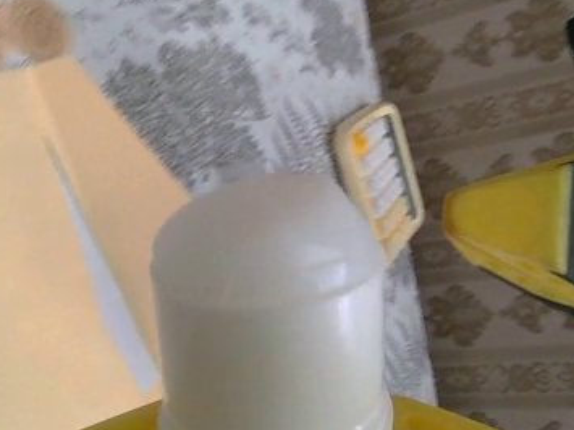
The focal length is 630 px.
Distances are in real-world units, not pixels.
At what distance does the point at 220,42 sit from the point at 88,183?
156mm

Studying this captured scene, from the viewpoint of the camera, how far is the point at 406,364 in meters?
0.595

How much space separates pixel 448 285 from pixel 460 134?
16.4 centimetres

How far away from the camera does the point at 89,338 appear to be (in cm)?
25.9

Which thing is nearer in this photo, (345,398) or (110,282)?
(345,398)

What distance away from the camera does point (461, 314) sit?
2.266ft

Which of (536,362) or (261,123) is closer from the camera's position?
(261,123)

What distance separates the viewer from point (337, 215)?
0.195ft

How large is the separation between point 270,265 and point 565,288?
0.182m

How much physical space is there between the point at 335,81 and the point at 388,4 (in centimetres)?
20.8

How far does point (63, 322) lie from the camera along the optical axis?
24.9 cm

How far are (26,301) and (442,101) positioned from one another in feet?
1.784

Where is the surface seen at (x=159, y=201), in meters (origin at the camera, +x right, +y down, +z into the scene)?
(-0.064, -0.007, 0.315)

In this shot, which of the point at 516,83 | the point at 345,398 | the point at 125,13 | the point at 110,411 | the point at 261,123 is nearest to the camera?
the point at 345,398

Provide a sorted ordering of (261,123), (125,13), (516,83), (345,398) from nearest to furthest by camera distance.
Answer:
(345,398) → (125,13) → (261,123) → (516,83)

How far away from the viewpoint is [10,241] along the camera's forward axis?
0.764ft

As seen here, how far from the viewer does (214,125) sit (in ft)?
1.214

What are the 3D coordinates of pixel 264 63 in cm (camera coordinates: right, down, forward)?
(-1.6, -10.5, 43.6)

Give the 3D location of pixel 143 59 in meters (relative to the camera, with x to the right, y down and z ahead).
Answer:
(-0.074, -0.080, 0.321)

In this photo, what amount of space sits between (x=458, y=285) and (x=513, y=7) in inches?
11.64

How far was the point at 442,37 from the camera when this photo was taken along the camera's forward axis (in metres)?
0.676

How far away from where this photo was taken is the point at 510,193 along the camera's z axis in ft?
0.677

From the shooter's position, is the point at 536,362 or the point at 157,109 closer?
the point at 157,109
